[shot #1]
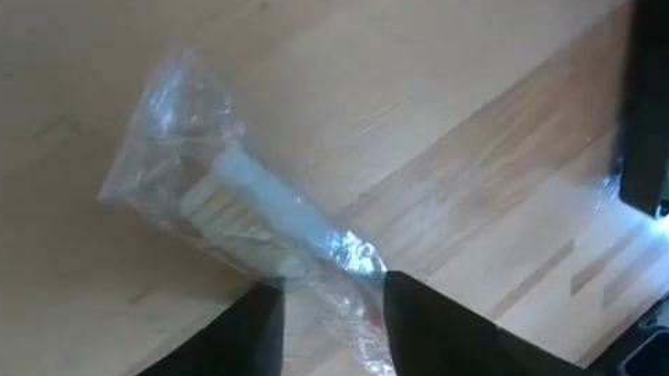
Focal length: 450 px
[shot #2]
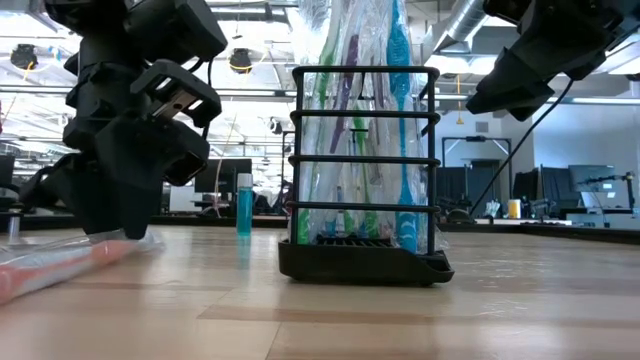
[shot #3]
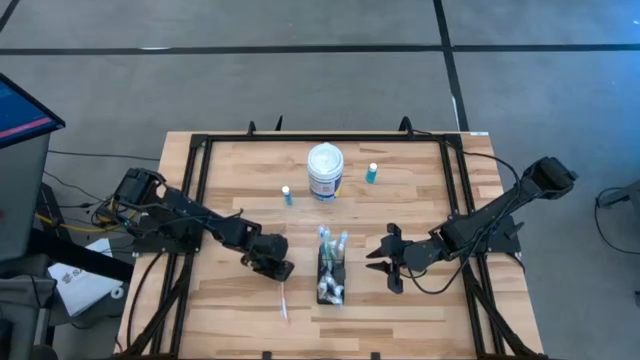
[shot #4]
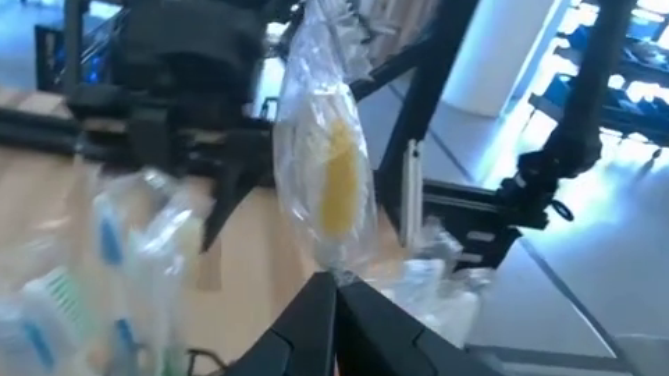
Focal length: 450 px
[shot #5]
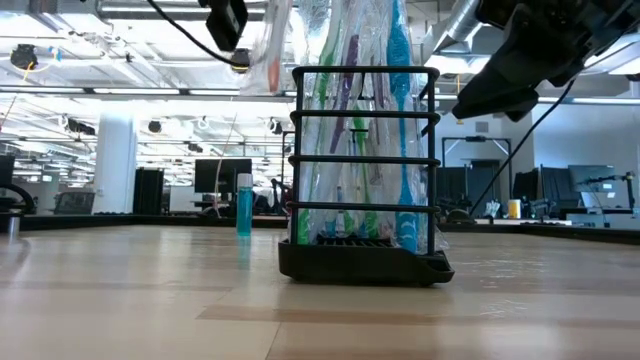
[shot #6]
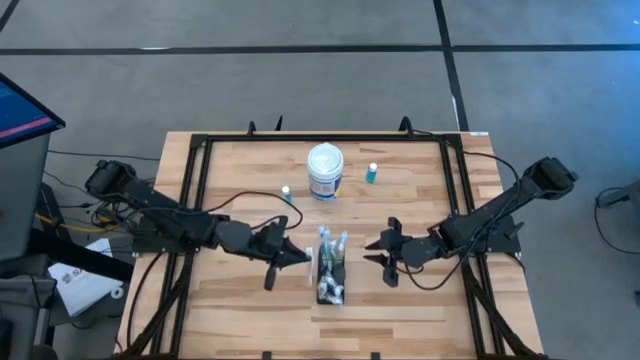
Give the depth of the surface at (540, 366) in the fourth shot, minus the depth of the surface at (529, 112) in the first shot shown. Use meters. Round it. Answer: 1.62 m
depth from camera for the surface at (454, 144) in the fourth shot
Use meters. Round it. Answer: about 3.55 m
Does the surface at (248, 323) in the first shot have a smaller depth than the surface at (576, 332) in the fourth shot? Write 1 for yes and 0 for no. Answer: 1
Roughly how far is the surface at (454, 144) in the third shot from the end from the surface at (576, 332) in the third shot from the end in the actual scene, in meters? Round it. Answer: about 1.82 m
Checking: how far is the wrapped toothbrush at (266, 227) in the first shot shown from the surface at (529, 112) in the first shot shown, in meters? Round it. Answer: about 0.08 m
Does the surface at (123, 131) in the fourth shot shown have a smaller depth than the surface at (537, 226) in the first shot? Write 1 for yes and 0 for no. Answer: 0
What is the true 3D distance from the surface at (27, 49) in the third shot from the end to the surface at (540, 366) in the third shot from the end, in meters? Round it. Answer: about 3.43 m
